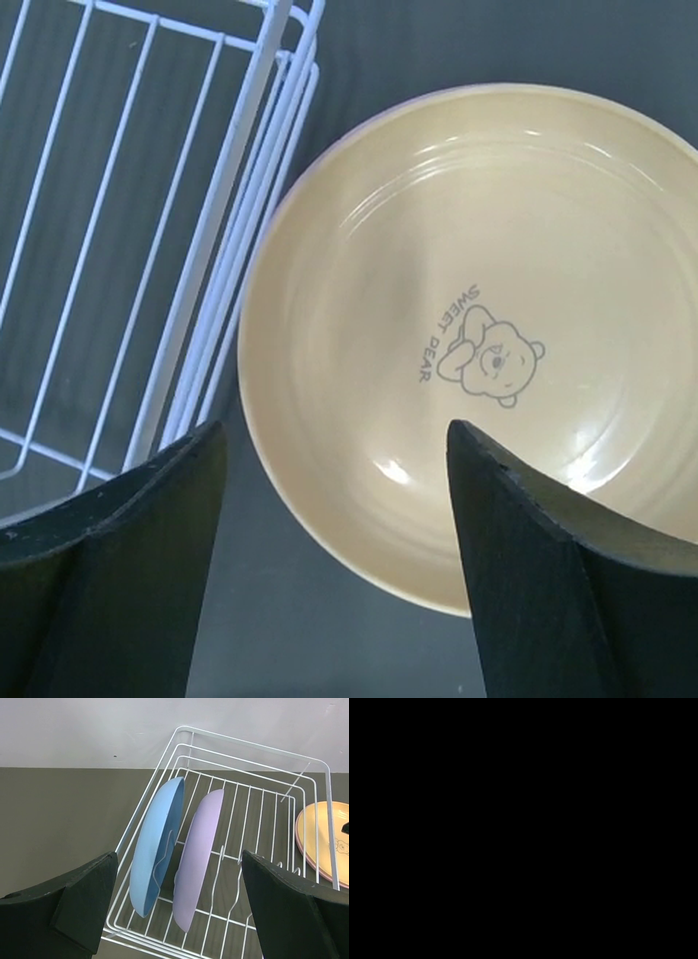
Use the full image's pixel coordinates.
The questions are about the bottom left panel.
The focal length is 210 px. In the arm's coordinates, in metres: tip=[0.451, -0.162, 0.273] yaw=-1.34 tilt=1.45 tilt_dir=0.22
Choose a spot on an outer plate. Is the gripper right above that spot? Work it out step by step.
Outer plate: pixel (154, 844)
Spot straight below the gripper: (166, 919)
Offset right in the picture ≈ -0.019 m
Offset up in the picture ≈ 0.037 m
Picture right, in the arm's axes = (cos(yaw), sin(yaw)) = (cos(-1.34), sin(-1.34)) = (0.229, -0.973)
Picture up, in the arm's axes = (-sin(yaw), cos(yaw)) = (0.973, 0.229)
Move = offset right × picture right + offset up × picture up = -0.019 × (0.229, -0.973) + 0.037 × (0.973, 0.229) = (0.032, 0.027) m
Goal = tip + move = (0.451, -0.162) + (0.032, 0.027) = (0.483, -0.135) m
Length of the move = √(0.032² + 0.027²) = 0.042 m
Lined up (within 0.02 m)? 0.042 ≥ 0.02, so no
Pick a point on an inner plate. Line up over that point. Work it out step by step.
Inner plate: pixel (199, 856)
Spot straight below the gripper: (166, 919)
Offset right in the picture ≈ 0.027 m
Offset up in the picture ≈ 0.030 m
Picture right, in the arm's axes = (cos(yaw), sin(yaw)) = (cos(-1.34), sin(-1.34)) = (0.229, -0.973)
Picture up, in the arm's axes = (-sin(yaw), cos(yaw)) = (0.973, 0.229)
Move = offset right × picture right + offset up × picture up = 0.027 × (0.229, -0.973) + 0.030 × (0.973, 0.229) = (0.035, -0.019) m
Goal = tip + move = (0.451, -0.162) + (0.035, -0.019) = (0.486, -0.181) m
Length of the move = √(0.035² + (-0.019)²) = 0.040 m
Lined up already (within 0.02 m)? 0.040 ≥ 0.02, so no
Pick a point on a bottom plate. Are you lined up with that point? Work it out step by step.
Bottom plate: pixel (322, 842)
Spot straight below the gripper: (166, 919)
Offset right in the picture ≈ 0.318 m
Offset up in the picture ≈ 0.153 m
Picture right, in the arm's axes = (cos(yaw), sin(yaw)) = (cos(-1.34), sin(-1.34)) = (0.229, -0.973)
Picture up, in the arm's axes = (-sin(yaw), cos(yaw)) = (0.973, 0.229)
Move = offset right × picture right + offset up × picture up = 0.318 × (0.229, -0.973) + 0.153 × (0.973, 0.229) = (0.222, -0.274) m
Goal = tip + move = (0.451, -0.162) + (0.222, -0.274) = (0.673, -0.436) m
Length of the move = √(0.222² + (-0.274)²) = 0.353 m
Lined up (within 0.02 m)? 0.353 ≥ 0.02, so no
